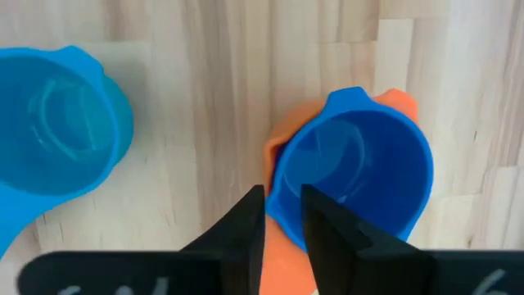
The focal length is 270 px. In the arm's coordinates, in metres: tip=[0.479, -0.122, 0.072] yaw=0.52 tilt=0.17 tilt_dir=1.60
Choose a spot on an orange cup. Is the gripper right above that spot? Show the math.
Orange cup: pixel (282, 245)
Spot straight below the gripper: (267, 156)
Gap right in the image ≈ 0.000 m
Gap up in the image ≈ -0.026 m
Image right, in the arm's axes = (cos(yaw), sin(yaw)) = (cos(0.52), sin(0.52)) = (0.868, 0.497)
Image up, in the arm's axes = (-sin(yaw), cos(yaw)) = (-0.497, 0.868)
Move = gap right * image right + gap up * image up = 0.000 * (0.868, 0.497) + (-0.026) * (-0.497, 0.868) = (0.013, -0.023) m
New position = tip + move = (0.479, -0.122) + (0.013, -0.023) = (0.492, -0.145) m
Distance to move = sqrt(0.013^2 + (-0.023)^2) = 0.026 m
Lined up (within 0.02 m)? 0.026 >= 0.02, so no
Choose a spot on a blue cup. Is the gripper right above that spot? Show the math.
Blue cup: pixel (352, 170)
Spot straight below the gripper: (267, 156)
Gap right in the image ≈ 0.043 m
Gap up in the image ≈ -0.001 m
Image right, in the arm's axes = (cos(yaw), sin(yaw)) = (cos(0.52), sin(0.52)) = (0.868, 0.497)
Image up, in the arm's axes = (-sin(yaw), cos(yaw)) = (-0.497, 0.868)
Move = gap right * image right + gap up * image up = 0.043 * (0.868, 0.497) + (-0.001) * (-0.497, 0.868) = (0.038, 0.021) m
New position = tip + move = (0.479, -0.122) + (0.038, 0.021) = (0.517, -0.101) m
Distance to move = sqrt(0.038^2 + 0.021^2) = 0.043 m
Lined up (within 0.02 m)? 0.043 >= 0.02, so no
